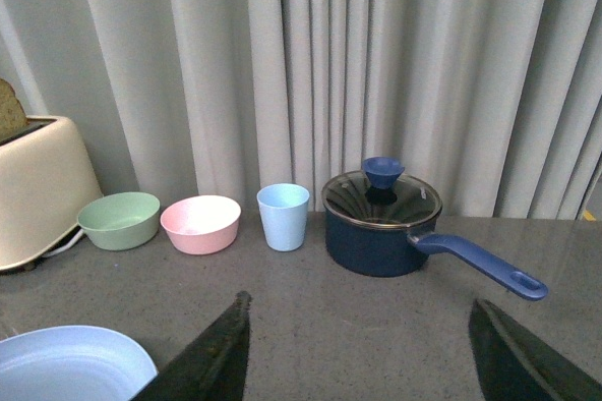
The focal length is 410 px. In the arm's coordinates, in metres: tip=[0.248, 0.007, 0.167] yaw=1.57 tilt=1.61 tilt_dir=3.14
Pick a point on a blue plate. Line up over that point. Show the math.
Blue plate: pixel (58, 383)
Spot straight below the gripper: below the image
Gap right in the image: about -0.267 m
Gap up in the image: about 0.188 m
Image right, in the arm's axes = (cos(yaw), sin(yaw)) = (cos(1.57), sin(1.57)) = (0.001, 1.000)
Image up, in the arm's axes = (-sin(yaw), cos(yaw)) = (-1.000, 0.001)
Move = gap right * image right + gap up * image up = -0.267 * (0.001, 1.000) + 0.188 * (-1.000, 0.001) = (-0.188, -0.267) m
New position = tip + move = (0.248, 0.007) + (-0.188, -0.267) = (0.060, -0.260) m
Distance to move = sqrt((-0.188)^2 + (-0.267)^2) = 0.327 m
Already lined up (within 0.02 m)? 0.327 >= 0.02, so no
